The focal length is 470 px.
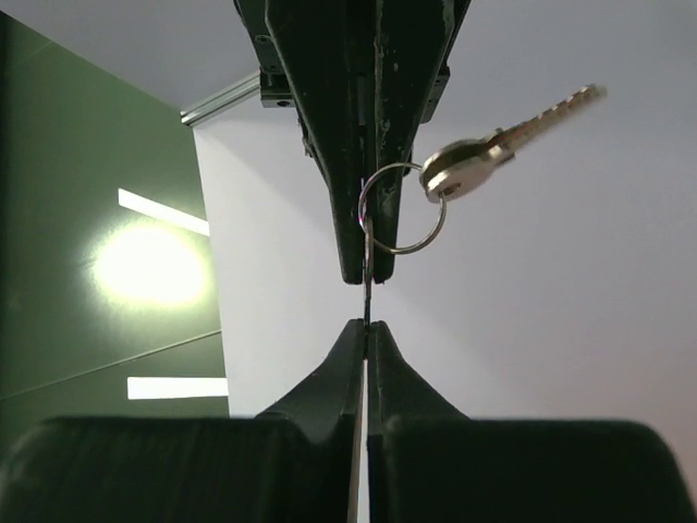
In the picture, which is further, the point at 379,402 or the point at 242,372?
the point at 242,372

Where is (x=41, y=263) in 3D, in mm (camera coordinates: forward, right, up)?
(1647, -1043, -6)

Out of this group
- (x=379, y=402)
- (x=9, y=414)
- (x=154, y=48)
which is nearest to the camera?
(x=379, y=402)

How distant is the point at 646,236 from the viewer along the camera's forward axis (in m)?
0.623

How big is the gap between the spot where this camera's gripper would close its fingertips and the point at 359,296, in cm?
65.9

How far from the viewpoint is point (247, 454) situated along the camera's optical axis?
1.29 inches

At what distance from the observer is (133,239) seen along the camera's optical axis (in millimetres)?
1462

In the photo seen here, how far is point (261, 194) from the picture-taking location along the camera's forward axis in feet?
3.071

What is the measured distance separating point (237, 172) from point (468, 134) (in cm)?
47.1

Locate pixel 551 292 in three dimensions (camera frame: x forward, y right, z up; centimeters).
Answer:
(66.6, 29.7, -4.5)

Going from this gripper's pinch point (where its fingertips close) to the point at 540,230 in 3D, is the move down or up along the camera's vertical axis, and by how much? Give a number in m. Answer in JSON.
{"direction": "up", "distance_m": 0.067}

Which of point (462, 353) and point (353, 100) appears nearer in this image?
point (353, 100)

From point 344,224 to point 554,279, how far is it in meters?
0.626

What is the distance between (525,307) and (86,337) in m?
1.347

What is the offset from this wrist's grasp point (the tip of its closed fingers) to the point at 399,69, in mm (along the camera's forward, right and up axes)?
(-25, 7, 71)

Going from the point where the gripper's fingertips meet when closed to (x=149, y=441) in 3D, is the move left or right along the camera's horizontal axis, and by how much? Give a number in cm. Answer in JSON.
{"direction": "left", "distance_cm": 2.1}

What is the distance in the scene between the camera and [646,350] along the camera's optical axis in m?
0.599

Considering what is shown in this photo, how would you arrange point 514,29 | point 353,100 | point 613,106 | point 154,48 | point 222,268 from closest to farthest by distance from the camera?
point 353,100 < point 613,106 < point 514,29 < point 154,48 < point 222,268

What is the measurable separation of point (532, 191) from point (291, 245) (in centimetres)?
43.6

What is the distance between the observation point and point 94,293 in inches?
59.07

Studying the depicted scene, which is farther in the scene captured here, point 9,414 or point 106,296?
point 9,414

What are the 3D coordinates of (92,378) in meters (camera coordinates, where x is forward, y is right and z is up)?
(1.441, -0.769, -0.352)

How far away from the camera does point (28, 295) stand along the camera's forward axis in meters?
1.646

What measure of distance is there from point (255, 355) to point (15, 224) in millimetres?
1376

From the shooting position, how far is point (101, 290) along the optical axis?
4.874 feet

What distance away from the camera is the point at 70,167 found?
1671 millimetres

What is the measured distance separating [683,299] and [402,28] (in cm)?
64.3
